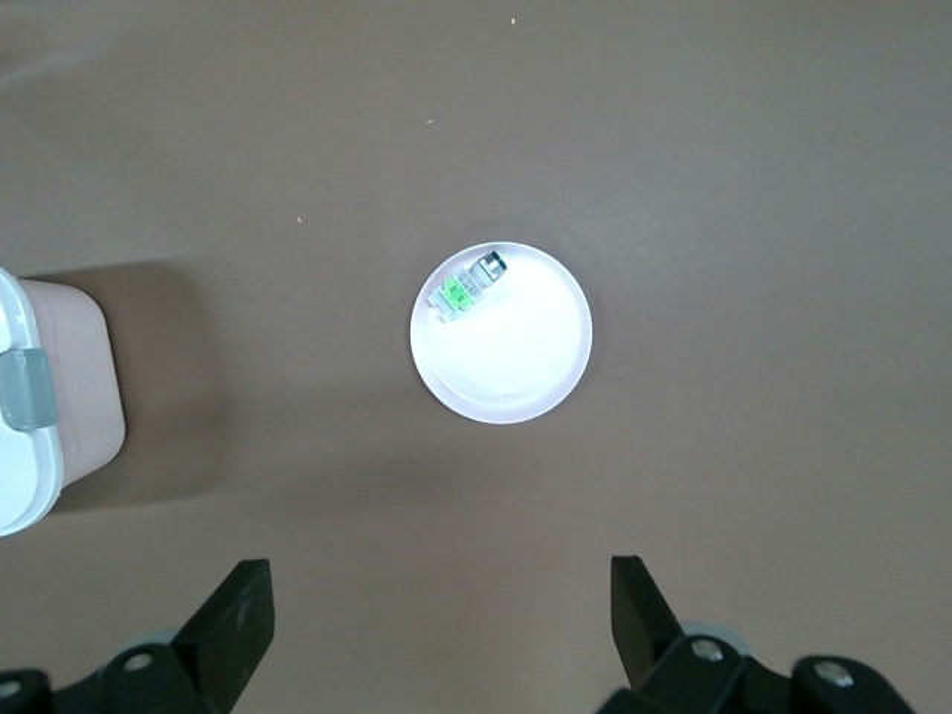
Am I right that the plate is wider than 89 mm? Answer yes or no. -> yes
